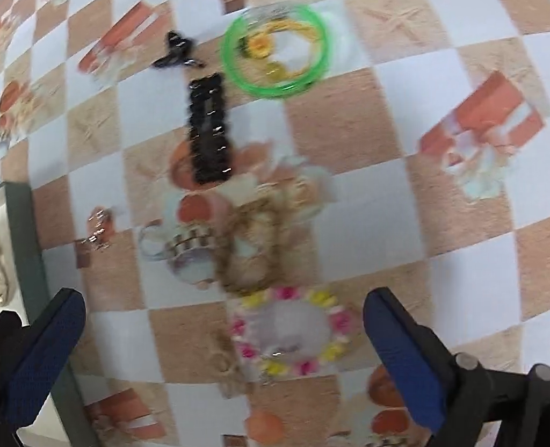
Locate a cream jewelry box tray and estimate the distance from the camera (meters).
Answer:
(16, 260), 0.235 meters

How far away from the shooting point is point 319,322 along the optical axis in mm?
205

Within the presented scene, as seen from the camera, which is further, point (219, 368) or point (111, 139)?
point (111, 139)

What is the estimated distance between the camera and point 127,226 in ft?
0.782

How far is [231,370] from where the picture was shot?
0.712 ft

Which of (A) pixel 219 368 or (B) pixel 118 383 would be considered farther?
(B) pixel 118 383

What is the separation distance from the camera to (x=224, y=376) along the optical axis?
21.8 cm

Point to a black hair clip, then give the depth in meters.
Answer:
[210,129], 0.214 meters

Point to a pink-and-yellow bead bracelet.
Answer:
(291, 330)

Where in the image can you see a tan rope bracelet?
(253, 250)

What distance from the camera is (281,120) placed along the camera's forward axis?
212 millimetres

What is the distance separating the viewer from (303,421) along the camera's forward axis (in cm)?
20.4

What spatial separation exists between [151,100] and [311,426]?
274 millimetres

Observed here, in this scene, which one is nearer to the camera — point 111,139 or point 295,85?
point 295,85

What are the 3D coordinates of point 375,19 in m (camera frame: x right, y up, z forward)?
(0.078, 0.142, 0.196)

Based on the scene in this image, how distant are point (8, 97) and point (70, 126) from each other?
152 mm

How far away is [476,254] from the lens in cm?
18.2

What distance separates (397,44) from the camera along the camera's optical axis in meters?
0.193

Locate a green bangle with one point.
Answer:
(275, 51)

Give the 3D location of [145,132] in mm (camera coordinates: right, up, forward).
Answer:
(-100, 70, 236)

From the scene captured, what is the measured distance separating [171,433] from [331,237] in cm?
20.6

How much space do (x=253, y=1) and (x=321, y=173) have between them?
147 mm
